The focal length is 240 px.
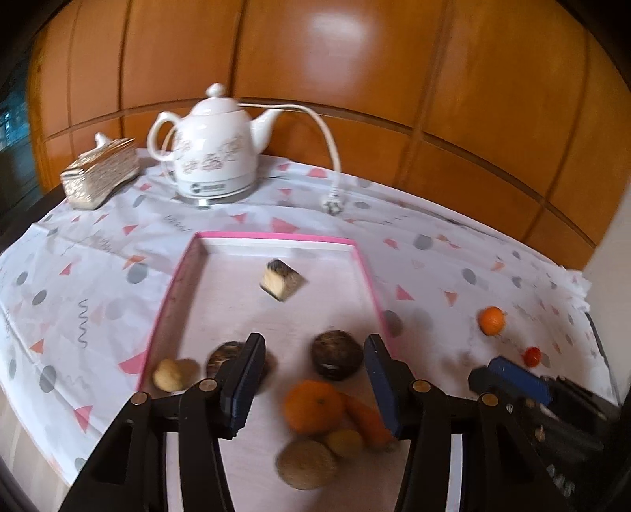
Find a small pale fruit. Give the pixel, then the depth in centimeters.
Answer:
[170, 374], 13.7 centimeters

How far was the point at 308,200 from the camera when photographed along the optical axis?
392 mm

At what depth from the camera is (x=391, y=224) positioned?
38.3 centimetres

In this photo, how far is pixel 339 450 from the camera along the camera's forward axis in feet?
0.39

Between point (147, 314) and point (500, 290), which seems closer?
point (147, 314)

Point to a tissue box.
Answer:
(101, 171)

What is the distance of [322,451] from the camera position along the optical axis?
11.7cm

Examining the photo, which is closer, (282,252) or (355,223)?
(282,252)

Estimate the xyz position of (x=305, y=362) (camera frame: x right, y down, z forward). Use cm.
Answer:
(-0.6, 7.2, 19.0)

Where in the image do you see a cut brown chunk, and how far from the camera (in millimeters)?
(282, 280), 222 millimeters

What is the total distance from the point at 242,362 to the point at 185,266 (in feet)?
0.55

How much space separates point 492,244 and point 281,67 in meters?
0.56

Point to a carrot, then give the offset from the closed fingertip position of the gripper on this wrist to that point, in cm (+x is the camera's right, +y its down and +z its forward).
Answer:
(367, 420), offset (3.8, 6.7, 1.4)

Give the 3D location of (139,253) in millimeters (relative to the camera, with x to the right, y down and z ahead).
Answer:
(-218, -27, 247)

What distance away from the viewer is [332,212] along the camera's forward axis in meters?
0.38

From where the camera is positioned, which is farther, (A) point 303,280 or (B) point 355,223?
(B) point 355,223

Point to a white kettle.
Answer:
(215,152)

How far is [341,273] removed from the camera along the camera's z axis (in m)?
0.27

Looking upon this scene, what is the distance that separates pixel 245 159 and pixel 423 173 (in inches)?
13.51

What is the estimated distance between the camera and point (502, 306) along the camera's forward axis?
300 millimetres

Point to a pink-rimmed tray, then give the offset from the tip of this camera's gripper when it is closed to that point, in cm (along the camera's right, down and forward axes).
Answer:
[176, 278], offset (-12.6, -3.2, 6.8)

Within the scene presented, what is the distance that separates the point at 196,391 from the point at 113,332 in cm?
18.3

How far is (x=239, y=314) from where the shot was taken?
21.3 cm
